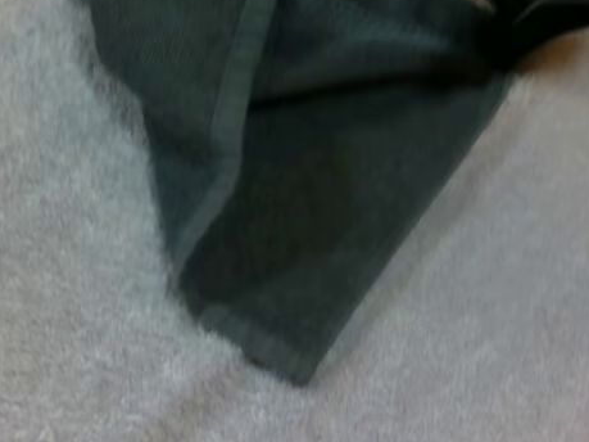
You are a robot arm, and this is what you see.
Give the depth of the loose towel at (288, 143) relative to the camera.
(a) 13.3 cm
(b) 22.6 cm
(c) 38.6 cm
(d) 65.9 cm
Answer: c
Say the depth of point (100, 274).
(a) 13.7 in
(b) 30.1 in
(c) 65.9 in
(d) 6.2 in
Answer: a
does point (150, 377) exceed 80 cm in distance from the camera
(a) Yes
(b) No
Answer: b
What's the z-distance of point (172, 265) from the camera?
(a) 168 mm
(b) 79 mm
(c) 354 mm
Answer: c
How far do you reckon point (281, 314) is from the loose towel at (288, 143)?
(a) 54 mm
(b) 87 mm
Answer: b
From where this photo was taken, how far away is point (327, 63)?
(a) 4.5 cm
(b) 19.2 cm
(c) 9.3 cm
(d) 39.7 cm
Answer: d
